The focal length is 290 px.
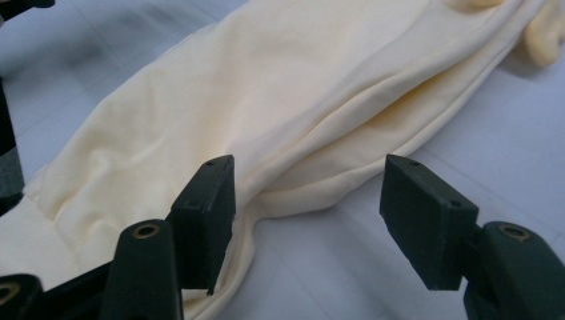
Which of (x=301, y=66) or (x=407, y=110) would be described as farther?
(x=301, y=66)

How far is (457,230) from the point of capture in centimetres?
6.8

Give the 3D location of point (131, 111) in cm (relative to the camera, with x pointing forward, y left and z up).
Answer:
(15.6, 8.1, 2.6)

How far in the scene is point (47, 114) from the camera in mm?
251

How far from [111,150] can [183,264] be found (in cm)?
10.5

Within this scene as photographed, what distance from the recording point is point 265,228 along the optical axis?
0.491 feet

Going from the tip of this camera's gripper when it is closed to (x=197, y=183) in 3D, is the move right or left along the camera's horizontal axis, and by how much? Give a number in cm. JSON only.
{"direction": "left", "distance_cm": 3.2}

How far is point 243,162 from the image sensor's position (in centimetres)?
12.1

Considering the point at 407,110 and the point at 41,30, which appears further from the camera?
the point at 41,30

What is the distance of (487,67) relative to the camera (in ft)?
0.478

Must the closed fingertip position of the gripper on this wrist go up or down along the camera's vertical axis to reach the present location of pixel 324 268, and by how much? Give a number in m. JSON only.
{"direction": "down", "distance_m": 0.044}

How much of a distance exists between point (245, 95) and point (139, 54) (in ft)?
0.531

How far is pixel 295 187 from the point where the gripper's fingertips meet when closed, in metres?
0.032

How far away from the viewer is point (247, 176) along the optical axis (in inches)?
4.69

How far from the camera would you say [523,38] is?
154 millimetres

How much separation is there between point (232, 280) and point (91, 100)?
21.1 centimetres

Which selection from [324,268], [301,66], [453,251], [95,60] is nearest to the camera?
[453,251]

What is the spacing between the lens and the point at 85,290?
0.061 m

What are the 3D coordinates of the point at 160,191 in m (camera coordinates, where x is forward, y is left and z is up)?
(0.134, 0.056, -0.015)

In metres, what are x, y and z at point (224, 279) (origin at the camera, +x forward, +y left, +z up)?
(0.130, 0.026, -0.054)

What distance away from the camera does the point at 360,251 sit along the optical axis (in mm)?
134

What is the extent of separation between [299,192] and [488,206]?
87 mm

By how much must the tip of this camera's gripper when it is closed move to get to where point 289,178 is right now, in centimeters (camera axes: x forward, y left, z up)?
(2.8, 0.5, -0.2)

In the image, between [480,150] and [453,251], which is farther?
[480,150]

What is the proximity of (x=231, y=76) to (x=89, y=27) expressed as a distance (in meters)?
0.255

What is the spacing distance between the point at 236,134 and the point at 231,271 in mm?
69

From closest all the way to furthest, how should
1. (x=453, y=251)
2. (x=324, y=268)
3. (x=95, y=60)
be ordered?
(x=453, y=251), (x=324, y=268), (x=95, y=60)
